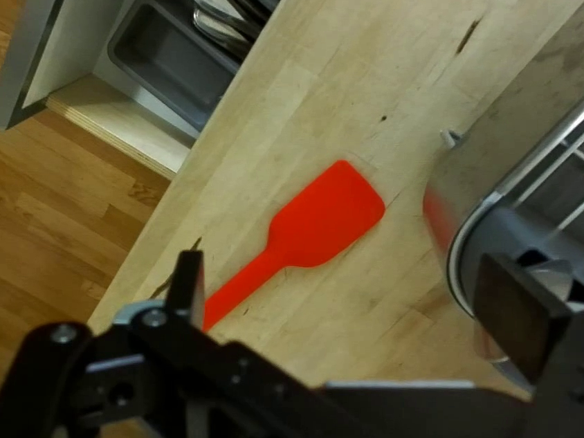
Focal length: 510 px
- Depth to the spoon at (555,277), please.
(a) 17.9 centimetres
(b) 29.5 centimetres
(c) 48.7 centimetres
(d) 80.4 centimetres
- (a) 17.9 centimetres
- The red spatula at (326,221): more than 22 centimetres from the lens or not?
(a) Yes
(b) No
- (a) Yes
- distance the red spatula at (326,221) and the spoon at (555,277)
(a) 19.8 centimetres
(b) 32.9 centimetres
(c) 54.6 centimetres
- (a) 19.8 centimetres
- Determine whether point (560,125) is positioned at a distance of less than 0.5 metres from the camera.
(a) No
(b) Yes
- (b) Yes
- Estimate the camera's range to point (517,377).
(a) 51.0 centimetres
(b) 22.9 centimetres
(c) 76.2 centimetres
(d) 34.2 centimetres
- (b) 22.9 centimetres
